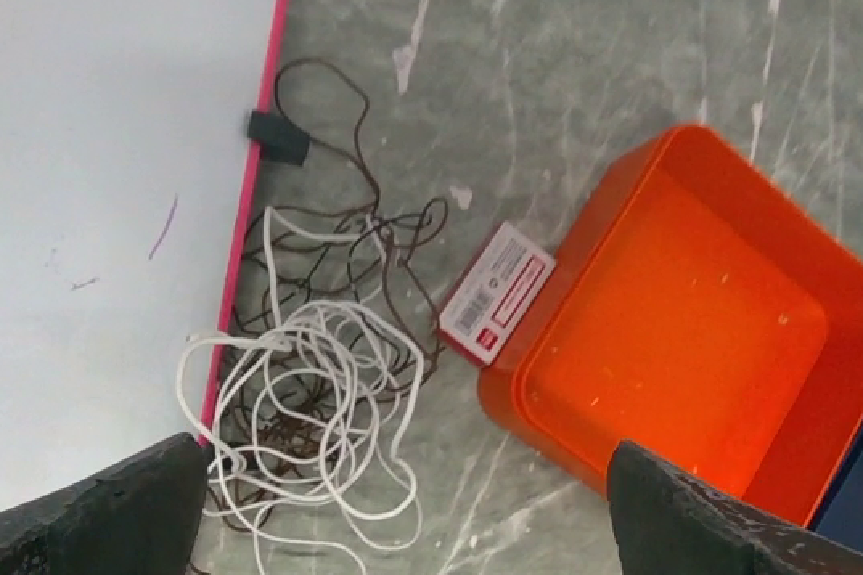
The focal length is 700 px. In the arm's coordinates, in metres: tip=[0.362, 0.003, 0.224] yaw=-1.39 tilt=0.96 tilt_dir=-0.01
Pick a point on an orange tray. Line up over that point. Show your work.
Orange tray: at (706, 341)
Where the gripper would land: (312, 416)
Gap right in the picture ≈ 0.235 m
Gap up in the picture ≈ 0.046 m
Picture right, in the arm's axes = (cos(yaw), sin(yaw)) = (cos(-1.39), sin(-1.39)) = (0.180, -0.984)
Picture up, in the arm's axes = (-sin(yaw), cos(yaw)) = (0.984, 0.180)
Move = gap right × picture right + gap up × picture up = 0.235 × (0.180, -0.984) + 0.046 × (0.984, 0.180) = (0.088, -0.223) m
New position = tip + move = (0.362, 0.003) + (0.088, -0.223) = (0.450, -0.220) m
Distance to move = √(0.088² + (-0.223)²) = 0.240 m
Lined up to begin with (within 0.02 m)? 0.240 ≥ 0.02, so no
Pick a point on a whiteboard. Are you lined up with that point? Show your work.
Whiteboard: at (0, 113)
Where the gripper would land: (312, 416)
Gap right in the picture ≈ -0.117 m
Gap up in the picture ≈ 0.105 m
Picture right, in the arm's axes = (cos(yaw), sin(yaw)) = (cos(-1.39), sin(-1.39)) = (0.180, -0.984)
Picture up, in the arm's axes = (-sin(yaw), cos(yaw)) = (0.984, 0.180)
Move = gap right × picture right + gap up × picture up = -0.117 × (0.180, -0.984) + 0.105 × (0.984, 0.180) = (0.082, 0.134) m
New position = tip + move = (0.362, 0.003) + (0.082, 0.134) = (0.444, 0.137) m
Distance to move = √(0.082² + 0.134²) = 0.157 m
Lined up (within 0.02 m)? 0.157 ≥ 0.02, so no
